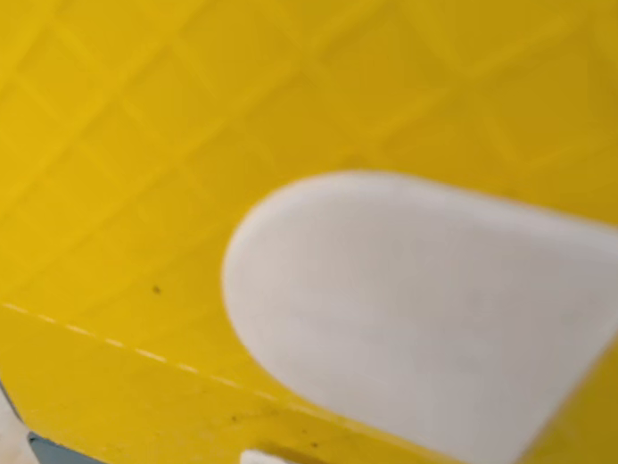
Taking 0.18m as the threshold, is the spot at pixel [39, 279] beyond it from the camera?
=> nope
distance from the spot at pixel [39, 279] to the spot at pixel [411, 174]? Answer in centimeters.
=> 6cm
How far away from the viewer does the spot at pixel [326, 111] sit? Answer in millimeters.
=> 62mm
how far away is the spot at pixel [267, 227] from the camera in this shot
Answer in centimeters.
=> 7cm
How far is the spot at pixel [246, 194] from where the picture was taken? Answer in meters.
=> 0.07m
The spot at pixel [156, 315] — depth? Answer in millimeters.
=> 89mm
